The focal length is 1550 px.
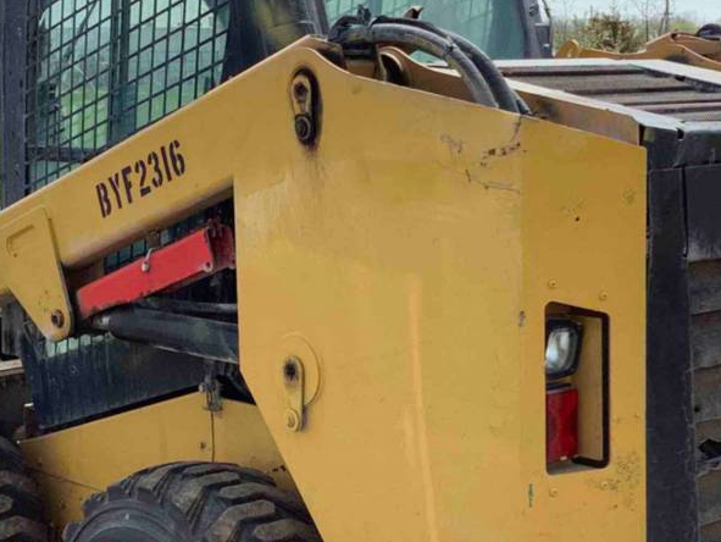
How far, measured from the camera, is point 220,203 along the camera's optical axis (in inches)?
155

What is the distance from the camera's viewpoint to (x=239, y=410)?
160 inches

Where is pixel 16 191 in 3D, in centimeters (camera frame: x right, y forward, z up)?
(-111, 503, 26)

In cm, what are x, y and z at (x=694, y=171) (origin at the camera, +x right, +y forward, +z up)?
(69, 323, 21)

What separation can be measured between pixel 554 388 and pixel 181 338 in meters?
1.29

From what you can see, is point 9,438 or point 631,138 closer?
point 631,138

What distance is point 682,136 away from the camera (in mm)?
3190

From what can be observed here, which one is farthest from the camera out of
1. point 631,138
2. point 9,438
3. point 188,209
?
point 9,438

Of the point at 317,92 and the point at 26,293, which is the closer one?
the point at 317,92

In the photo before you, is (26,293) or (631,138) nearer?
(631,138)

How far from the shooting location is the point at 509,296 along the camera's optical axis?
10.1ft

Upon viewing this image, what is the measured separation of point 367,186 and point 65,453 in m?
1.86

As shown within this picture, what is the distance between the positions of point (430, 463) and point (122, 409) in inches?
65.1

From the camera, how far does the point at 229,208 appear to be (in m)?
4.00

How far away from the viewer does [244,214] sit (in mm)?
3719

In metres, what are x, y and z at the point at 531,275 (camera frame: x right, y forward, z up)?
(0.34, 3.06, -0.01)

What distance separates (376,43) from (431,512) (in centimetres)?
104

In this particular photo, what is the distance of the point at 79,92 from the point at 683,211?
2.17 metres

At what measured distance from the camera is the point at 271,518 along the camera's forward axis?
3.59 m

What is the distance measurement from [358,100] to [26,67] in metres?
1.88

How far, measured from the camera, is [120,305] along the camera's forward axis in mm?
4353

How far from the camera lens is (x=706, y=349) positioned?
335cm

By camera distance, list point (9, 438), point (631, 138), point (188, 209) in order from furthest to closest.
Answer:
point (9, 438)
point (188, 209)
point (631, 138)
